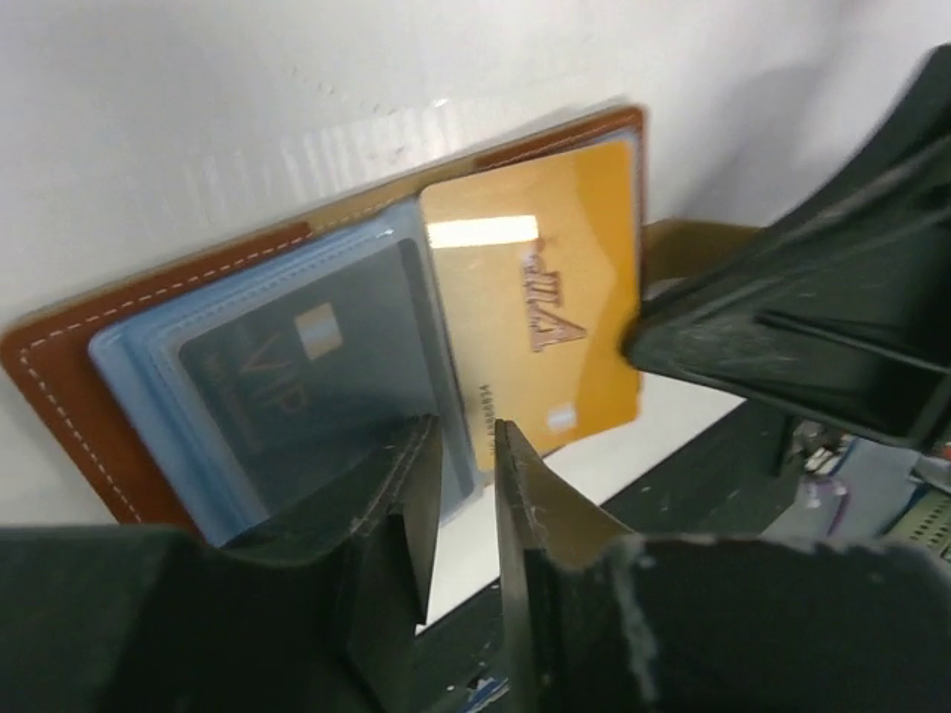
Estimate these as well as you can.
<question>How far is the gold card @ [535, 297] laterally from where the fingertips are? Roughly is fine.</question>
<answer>19 millimeters right</answer>
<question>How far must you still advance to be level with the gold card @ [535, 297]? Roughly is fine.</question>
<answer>27 millimeters</answer>
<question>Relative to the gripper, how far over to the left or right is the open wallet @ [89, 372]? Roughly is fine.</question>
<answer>66 millimeters left</answer>
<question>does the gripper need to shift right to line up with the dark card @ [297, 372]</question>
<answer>no</answer>
